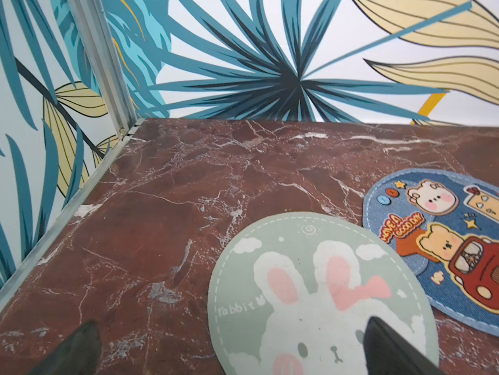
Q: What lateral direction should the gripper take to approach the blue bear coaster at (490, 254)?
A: Right
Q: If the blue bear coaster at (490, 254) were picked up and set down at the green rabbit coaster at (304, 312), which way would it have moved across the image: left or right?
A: Left
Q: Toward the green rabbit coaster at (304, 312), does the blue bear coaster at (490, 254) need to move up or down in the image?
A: Down
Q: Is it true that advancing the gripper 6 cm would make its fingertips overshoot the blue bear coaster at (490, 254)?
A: No
